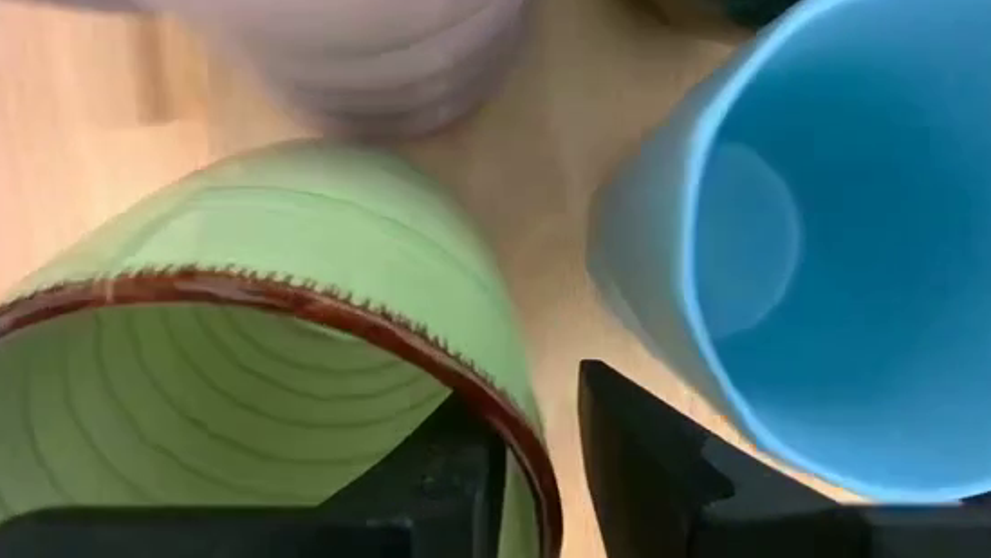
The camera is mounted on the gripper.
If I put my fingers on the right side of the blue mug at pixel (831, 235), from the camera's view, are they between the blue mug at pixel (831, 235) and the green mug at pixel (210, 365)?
no

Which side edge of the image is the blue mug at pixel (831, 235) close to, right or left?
right

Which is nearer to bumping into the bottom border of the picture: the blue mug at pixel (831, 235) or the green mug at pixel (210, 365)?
the green mug

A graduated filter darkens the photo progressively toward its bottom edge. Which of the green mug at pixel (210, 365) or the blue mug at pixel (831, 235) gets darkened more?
the green mug

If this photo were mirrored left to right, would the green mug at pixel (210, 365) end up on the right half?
yes

